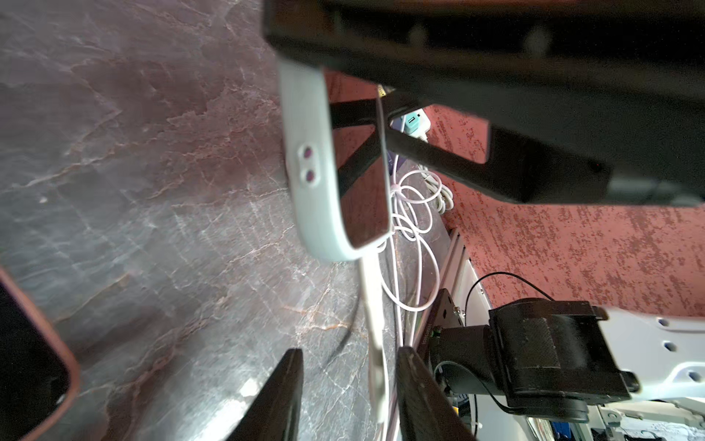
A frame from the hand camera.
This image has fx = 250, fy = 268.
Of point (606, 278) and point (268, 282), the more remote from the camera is point (606, 278).
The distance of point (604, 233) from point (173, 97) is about 63 cm.
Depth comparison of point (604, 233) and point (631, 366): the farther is point (604, 233).
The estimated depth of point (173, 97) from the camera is 15 cm.
